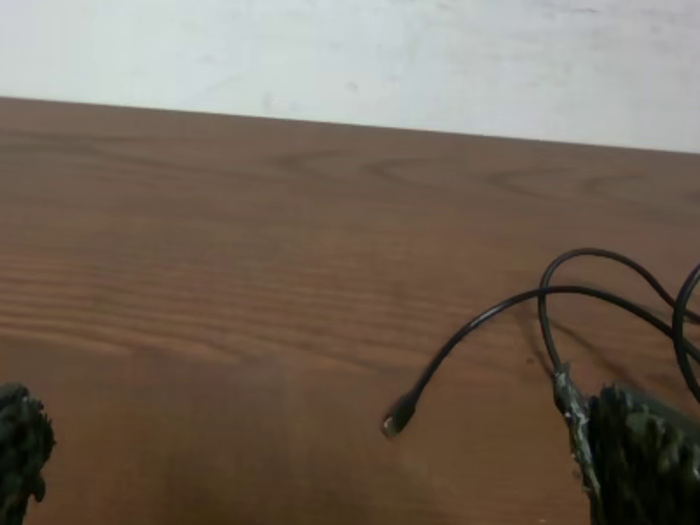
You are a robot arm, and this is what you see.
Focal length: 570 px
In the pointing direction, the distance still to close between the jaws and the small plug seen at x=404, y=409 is 154 millimeters.
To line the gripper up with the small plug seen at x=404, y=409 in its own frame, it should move 45 millimeters right and 150 millimeters down.
